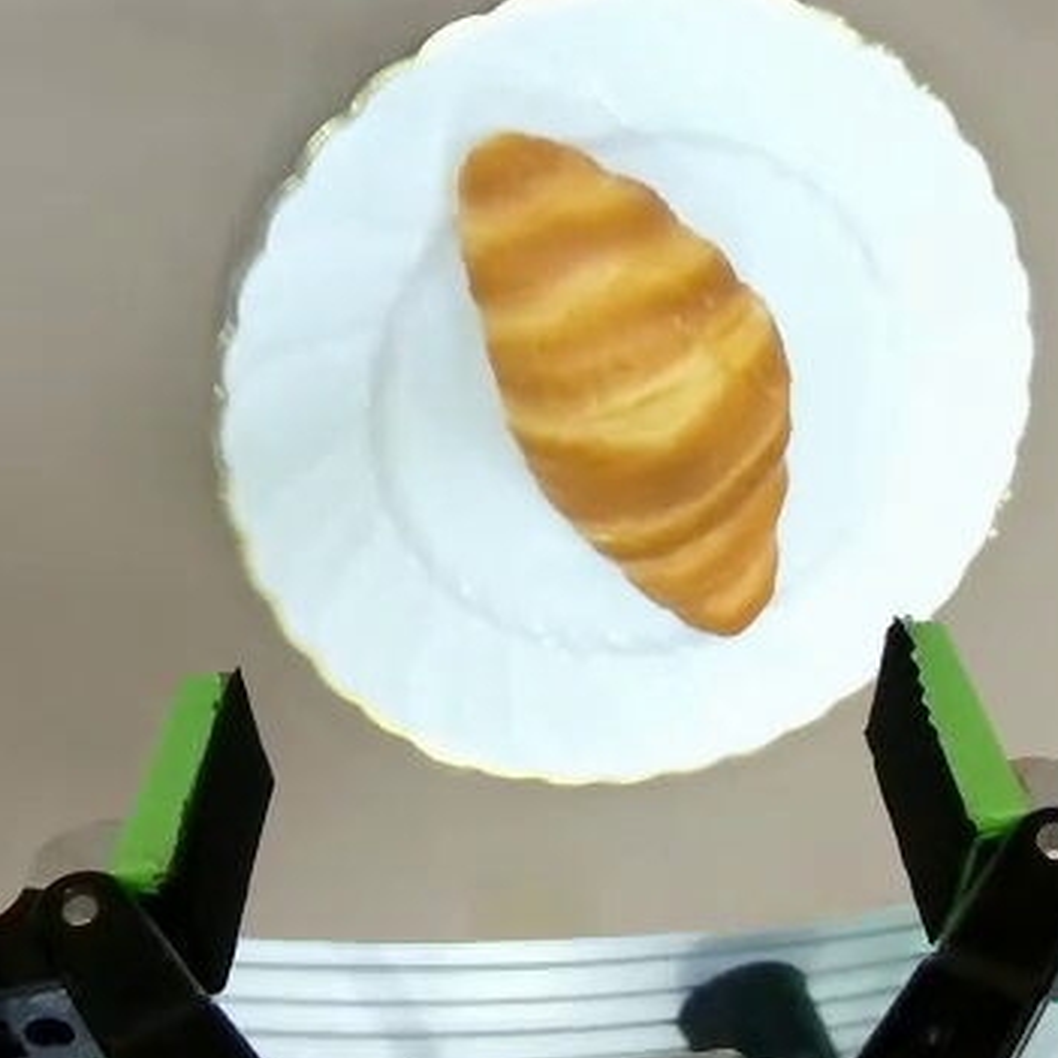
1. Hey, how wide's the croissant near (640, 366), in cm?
6.7
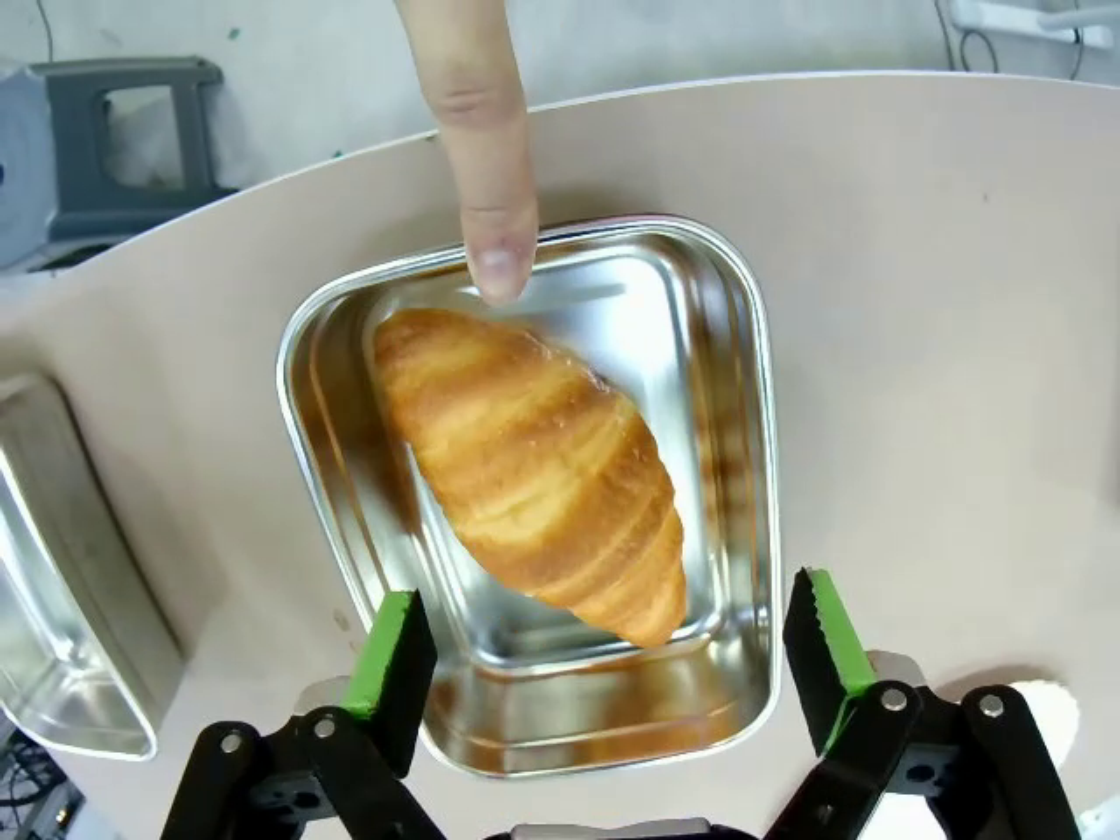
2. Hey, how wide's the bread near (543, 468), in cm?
6.5
